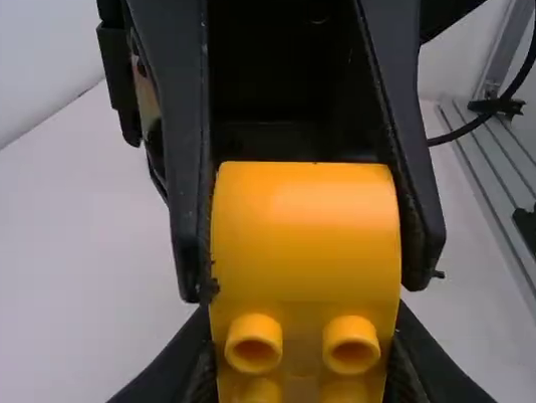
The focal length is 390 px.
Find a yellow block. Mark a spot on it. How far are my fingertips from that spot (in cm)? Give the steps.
Where the fingertips would meet: at (301, 308), depth ≈ 9.5 cm
Yellow block: at (305, 234), depth ≈ 6.4 cm
Forward = object depth - fingertip depth = 6.4 - 9.5 = -3.1 cm
Right of the fingertips ≈ 0.0 cm
Down from the fingertips ≈ -2.3 cm
Straight-line distance = √(forward² + right² + down²) = √((-3.1)² + 0.0² + (-2.3)²) = 3.9 cm
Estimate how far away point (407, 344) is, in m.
0.07
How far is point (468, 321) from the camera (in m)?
0.40
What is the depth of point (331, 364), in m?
0.07
